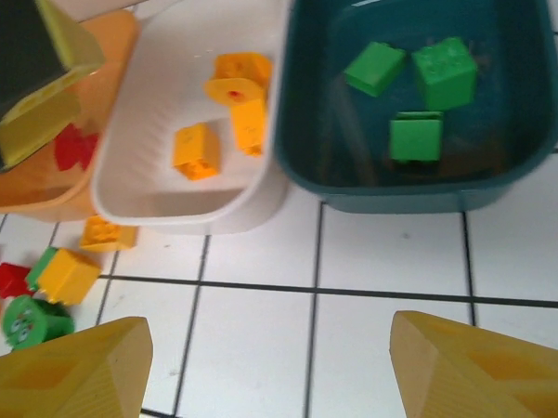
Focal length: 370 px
Give the straight-line distance between the orange tray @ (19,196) and the tool tip. Reply in plain English.
roughly 0.409 m
Q: lateral offset of the red brick from the end effector's fingertips. Reply in plain English.
Just about 0.218 m left.
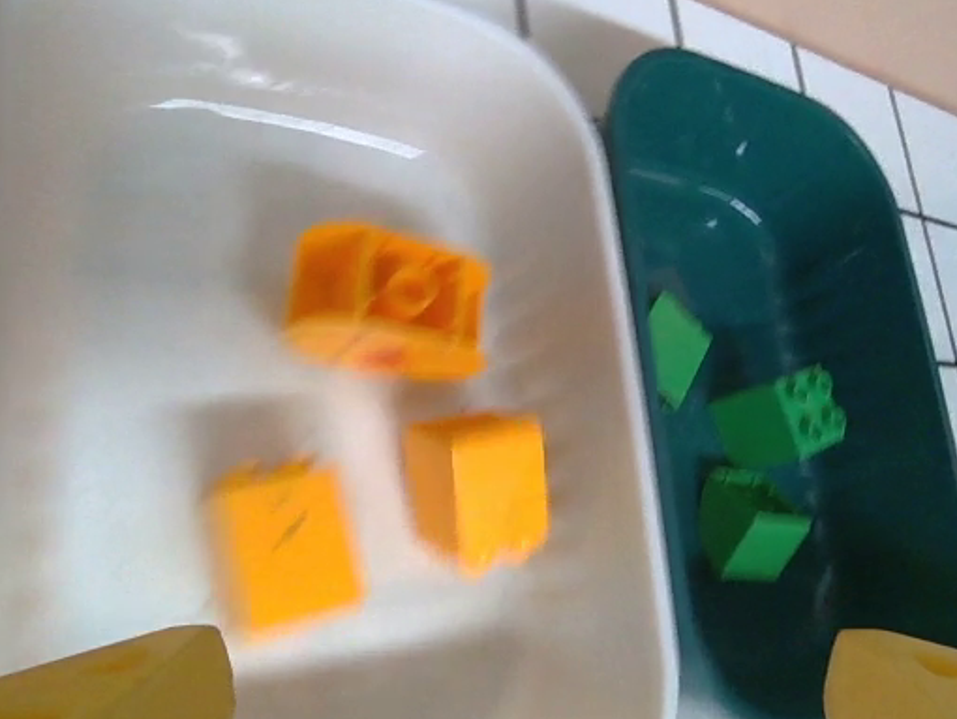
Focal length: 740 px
Give the straight-line distance between the dark teal tray @ (860,299) and the tool tip. Reply in plain English.
roughly 0.300 m
Q: lateral offset of the white tray @ (92,186) from the end effector's fingertips. Reply in plain English.
Just about 0.124 m left.
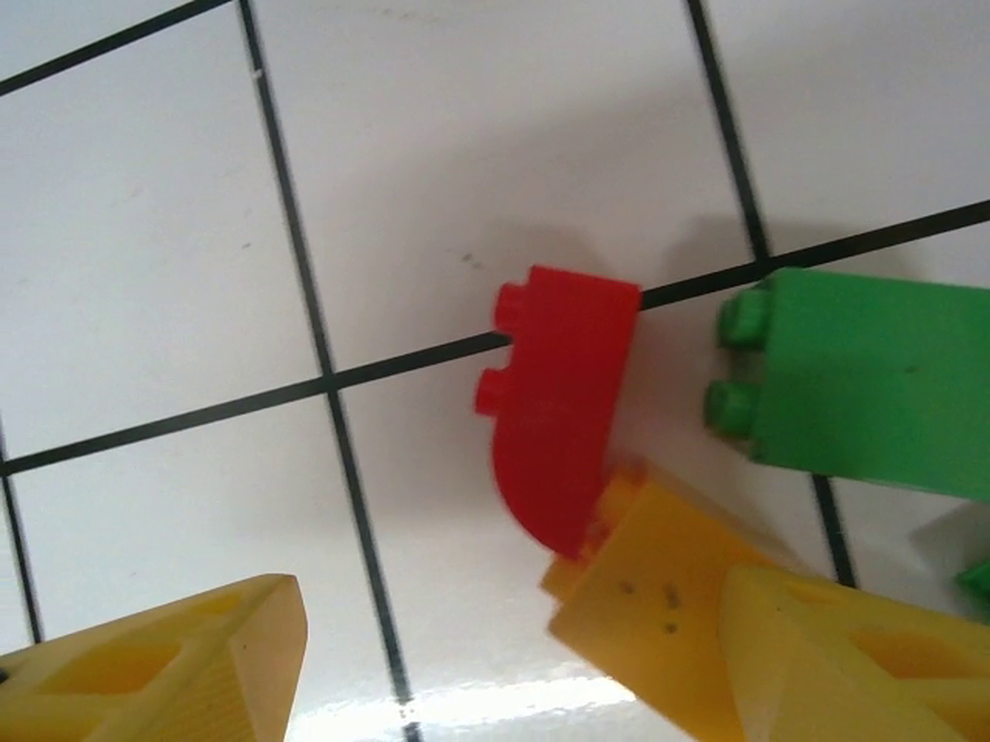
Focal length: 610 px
Give the straight-line distance between the red lego @ (557,404) and the tool tip. Reply in plain English.
roughly 0.033 m
Q: lateral offset of the green lego @ (860,377) from the end effector's fingertips. Reply in plain English.
Just about 0.054 m right.
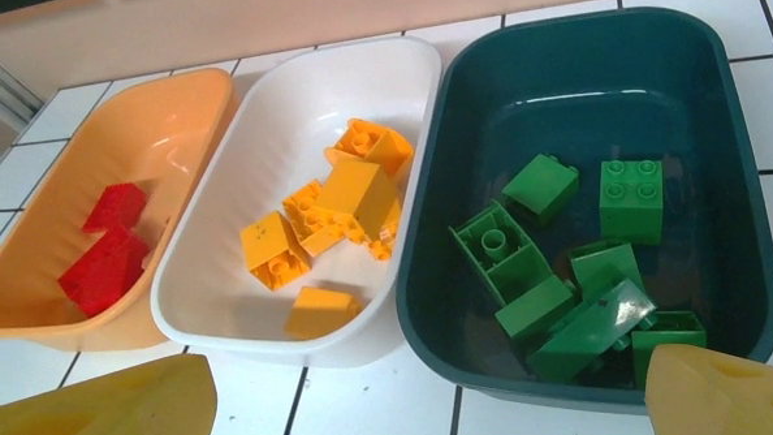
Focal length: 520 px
Give the straight-line distance between the dark teal plastic tray @ (586,86) and the tool tip. Reply in plain English.
roughly 0.320 m
